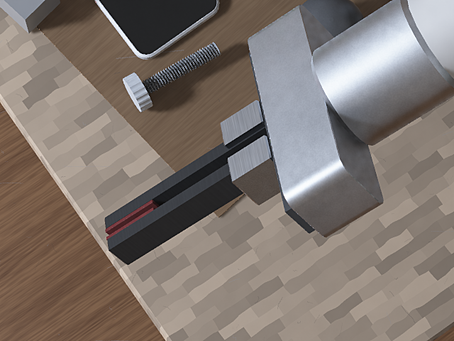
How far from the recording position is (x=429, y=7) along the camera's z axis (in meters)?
0.953

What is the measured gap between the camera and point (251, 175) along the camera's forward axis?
0.996 meters

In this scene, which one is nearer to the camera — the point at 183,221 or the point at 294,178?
the point at 294,178

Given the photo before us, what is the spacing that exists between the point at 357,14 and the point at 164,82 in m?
0.153

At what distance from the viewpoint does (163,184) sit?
1.039 metres

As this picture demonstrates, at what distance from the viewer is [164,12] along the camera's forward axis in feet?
4.525

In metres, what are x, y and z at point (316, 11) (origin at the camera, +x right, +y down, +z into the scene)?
(0.066, -0.117, 1.334)

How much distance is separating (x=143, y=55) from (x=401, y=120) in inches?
16.94

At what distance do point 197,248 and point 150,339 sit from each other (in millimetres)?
824

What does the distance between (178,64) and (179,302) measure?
0.586 feet

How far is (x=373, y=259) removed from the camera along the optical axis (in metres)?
1.349

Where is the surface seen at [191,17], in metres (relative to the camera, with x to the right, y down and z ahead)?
(-0.027, -0.117, 1.379)

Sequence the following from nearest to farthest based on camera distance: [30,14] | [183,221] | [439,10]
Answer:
[439,10]
[183,221]
[30,14]

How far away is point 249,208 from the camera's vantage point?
4.450 feet

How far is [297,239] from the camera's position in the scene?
1352 mm

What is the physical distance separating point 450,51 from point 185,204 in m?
0.177

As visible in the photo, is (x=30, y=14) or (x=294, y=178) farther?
(x=30, y=14)

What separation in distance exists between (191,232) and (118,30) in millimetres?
165

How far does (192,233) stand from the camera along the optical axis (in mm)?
1351

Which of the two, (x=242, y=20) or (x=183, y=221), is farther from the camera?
(x=242, y=20)

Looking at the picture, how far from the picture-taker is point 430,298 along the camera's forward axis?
1.344 m

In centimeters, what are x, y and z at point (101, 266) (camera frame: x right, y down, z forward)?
(-15.1, 11.6, 217.5)

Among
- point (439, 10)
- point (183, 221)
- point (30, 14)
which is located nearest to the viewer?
point (439, 10)
